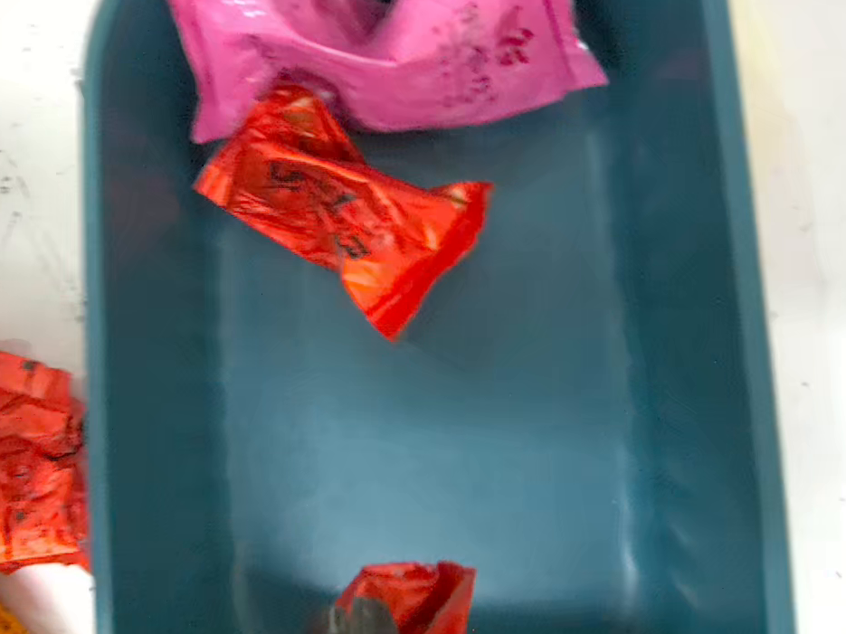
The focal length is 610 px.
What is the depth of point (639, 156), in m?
0.20
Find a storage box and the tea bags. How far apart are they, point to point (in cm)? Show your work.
Storage box: at (422, 463), depth ≈ 21.4 cm
Tea bags: at (341, 211), depth ≈ 19.5 cm
Difference across the image ≈ 8.5 cm
Depth difference = 21.4 - 19.5 = 1.9 cm
Distance = sqrt(difference across the image^2 + depth difference^2) = sqrt(8.5^2 + 1.9^2) = 8.7 cm
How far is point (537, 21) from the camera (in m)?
0.18
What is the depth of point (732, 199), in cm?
15.0
